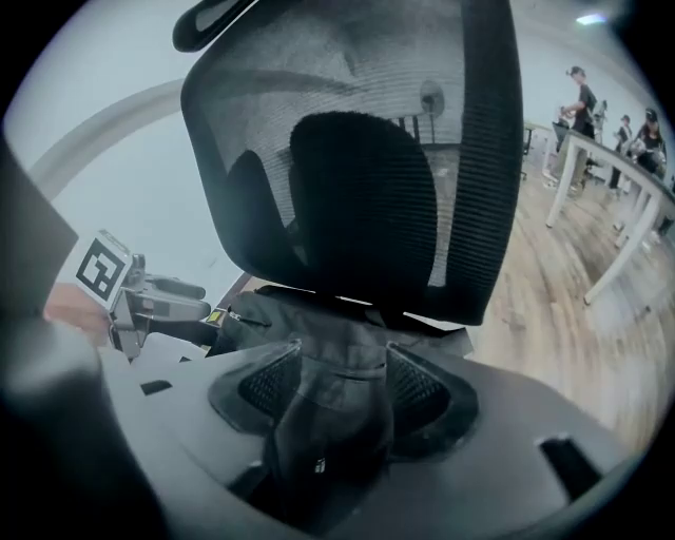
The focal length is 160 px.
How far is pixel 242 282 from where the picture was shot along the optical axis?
3.608 feet

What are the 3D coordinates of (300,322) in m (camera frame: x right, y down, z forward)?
(-0.070, 0.099, 0.272)

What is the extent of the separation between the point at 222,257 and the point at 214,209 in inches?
36.82

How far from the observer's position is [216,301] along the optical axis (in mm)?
952

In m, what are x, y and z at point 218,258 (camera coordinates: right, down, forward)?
(-0.827, -0.056, 0.937)

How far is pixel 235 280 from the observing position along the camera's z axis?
1067 mm

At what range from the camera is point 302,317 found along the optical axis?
27.6 cm

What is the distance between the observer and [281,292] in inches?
13.17

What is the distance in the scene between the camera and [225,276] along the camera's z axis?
3.256 ft

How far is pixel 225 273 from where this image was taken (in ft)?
3.247

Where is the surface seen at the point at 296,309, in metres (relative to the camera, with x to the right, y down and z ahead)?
(-0.080, 0.080, 0.289)

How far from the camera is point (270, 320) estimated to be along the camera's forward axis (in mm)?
292

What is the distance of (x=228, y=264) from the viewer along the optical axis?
1.003 m
